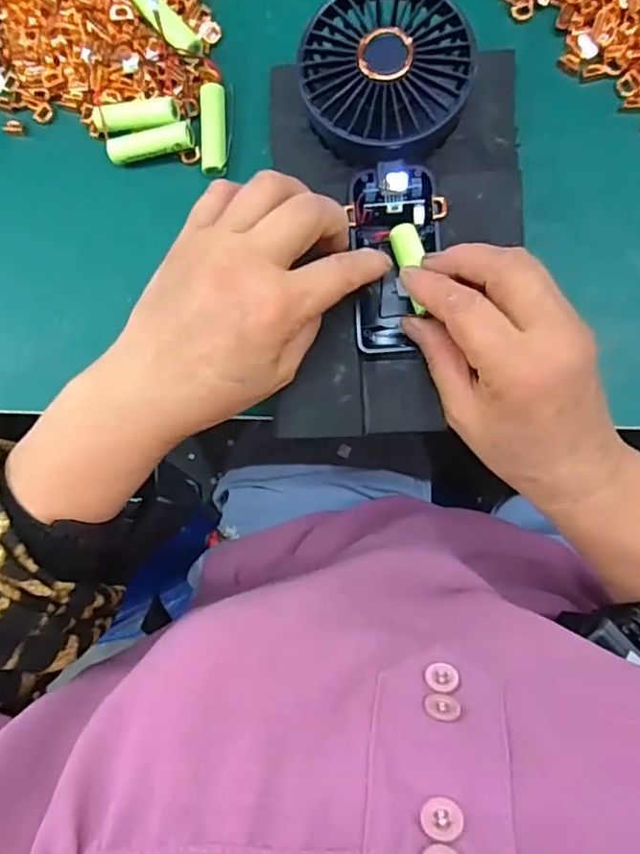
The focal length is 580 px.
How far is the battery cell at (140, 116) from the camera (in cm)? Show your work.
Edge pixels: (92, 122), (178, 109)
True span ≈ 5.1 cm
Span in the image = √((178 - 92)² + (122 - 109)²) = 87 px
Distance from the camera = focal length · true span / span in the image = 580 · 5.1 / 87 = 34.0 cm
